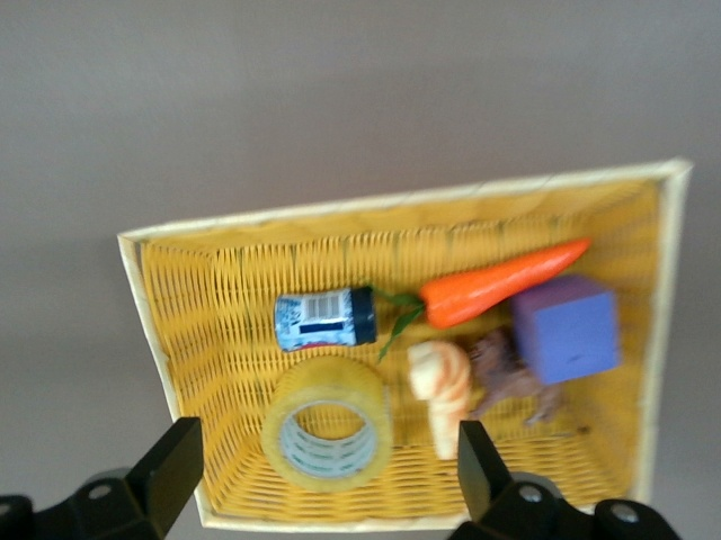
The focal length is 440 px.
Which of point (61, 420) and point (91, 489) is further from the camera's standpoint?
point (61, 420)

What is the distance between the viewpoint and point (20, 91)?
0.334 meters

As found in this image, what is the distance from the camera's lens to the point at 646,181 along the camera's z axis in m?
0.289

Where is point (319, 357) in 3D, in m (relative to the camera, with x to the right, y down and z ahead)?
(-0.039, 0.077, 0.391)

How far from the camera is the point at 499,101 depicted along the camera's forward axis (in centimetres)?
33.0

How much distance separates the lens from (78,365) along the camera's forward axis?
1.324 ft

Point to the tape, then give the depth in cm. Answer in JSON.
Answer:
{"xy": [329, 435], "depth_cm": 42.0}

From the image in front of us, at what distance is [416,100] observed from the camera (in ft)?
1.085

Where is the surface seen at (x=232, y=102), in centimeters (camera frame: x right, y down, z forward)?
(-10.1, -13.0, 33.4)

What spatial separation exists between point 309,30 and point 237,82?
6.6 cm

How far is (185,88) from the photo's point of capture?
0.331 metres

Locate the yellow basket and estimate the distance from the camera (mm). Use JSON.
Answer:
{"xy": [394, 203], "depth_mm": 281}

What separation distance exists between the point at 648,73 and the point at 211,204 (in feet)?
1.153

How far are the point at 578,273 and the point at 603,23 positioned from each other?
0.188 metres

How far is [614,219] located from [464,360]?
156 mm

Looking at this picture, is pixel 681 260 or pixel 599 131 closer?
pixel 599 131

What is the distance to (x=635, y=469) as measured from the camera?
1.155 ft

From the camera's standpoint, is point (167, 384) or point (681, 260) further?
point (681, 260)

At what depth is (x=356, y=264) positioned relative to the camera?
364mm
